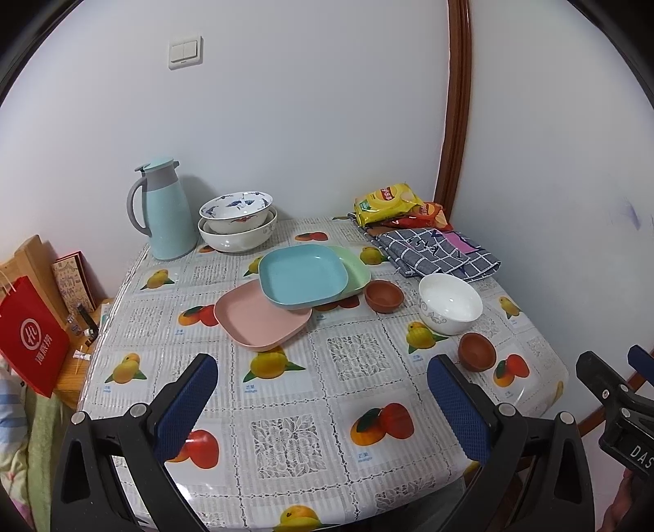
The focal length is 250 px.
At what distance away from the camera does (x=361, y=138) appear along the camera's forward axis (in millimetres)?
640

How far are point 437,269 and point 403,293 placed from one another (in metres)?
0.094

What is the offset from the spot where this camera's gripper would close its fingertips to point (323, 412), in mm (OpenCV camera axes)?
(1, 127, 158)

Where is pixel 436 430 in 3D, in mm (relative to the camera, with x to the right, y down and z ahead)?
(148, 190, 265)

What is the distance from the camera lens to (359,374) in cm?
33.6

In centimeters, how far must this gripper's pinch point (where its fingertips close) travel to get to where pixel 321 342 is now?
25.4

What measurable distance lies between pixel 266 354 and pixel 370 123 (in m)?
0.668

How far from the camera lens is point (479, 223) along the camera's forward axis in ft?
2.243

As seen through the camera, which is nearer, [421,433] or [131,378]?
[421,433]

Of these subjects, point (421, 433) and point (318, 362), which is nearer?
point (421, 433)

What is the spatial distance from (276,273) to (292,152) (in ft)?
1.253

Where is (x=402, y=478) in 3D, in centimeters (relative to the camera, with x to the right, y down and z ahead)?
(9.3, 22.6, 21.9)

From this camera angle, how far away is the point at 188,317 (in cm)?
40.3

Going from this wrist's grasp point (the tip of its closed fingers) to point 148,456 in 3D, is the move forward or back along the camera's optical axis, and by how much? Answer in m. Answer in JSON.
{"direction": "back", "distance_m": 0.086}

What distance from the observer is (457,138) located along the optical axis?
0.647m

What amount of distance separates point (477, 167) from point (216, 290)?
0.816m

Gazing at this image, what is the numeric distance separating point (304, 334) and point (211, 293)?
8.21 inches

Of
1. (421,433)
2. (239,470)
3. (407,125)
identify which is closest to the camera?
(239,470)

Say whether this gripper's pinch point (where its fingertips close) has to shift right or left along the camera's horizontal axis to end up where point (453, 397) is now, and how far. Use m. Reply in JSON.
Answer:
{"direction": "right", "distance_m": 0.052}

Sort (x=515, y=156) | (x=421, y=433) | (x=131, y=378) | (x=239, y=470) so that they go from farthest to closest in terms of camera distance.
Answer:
(x=515, y=156)
(x=131, y=378)
(x=421, y=433)
(x=239, y=470)

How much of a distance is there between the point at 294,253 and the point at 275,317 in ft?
0.433

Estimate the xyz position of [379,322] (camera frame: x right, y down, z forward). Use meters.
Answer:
(0.097, 0.065, 0.416)

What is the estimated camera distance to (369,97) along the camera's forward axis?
0.565 meters

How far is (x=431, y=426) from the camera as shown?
27.0 cm

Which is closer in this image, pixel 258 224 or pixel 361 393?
pixel 361 393

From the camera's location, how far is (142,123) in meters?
0.434

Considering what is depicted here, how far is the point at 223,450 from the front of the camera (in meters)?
0.236
